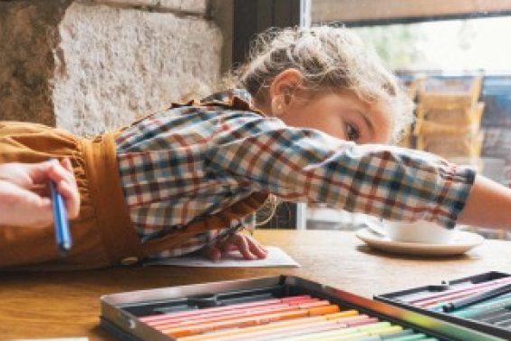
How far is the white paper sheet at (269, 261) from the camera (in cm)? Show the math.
Edges: (148, 263), (297, 262)
True size across the view ≈ 19.4 cm
Size in the image = sqrt((297 - 148)^2 + (263 - 262)^2) = 149 px
Focal length ≈ 810 px
Distance = focal length * true size / size in the image = 810 * 19.4 / 149 = 105.5 cm
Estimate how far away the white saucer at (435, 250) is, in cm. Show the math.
Edges: (356, 238), (483, 241)
True size across the view ≈ 17.3 cm
Size in the image = sqrt((483 - 356)^2 + (241 - 238)^2) = 127 px
Distance = focal length * true size / size in the image = 810 * 17.3 / 127 = 110.3 cm
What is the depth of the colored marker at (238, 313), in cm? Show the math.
Edges: (147, 325), (327, 301)
True size across the view ≈ 15.6 cm
Size in the image = sqrt((327 - 147)^2 + (325 - 301)^2) = 182 px
Distance = focal length * true size / size in the image = 810 * 15.6 / 182 = 69.4 cm
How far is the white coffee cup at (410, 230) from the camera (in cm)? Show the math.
Edges: (369, 228), (454, 231)
True size across the view ≈ 11.9 cm
Size in the image = sqrt((454 - 369)^2 + (231 - 228)^2) = 85 px
Distance = focal length * true size / size in the image = 810 * 11.9 / 85 = 113.4 cm
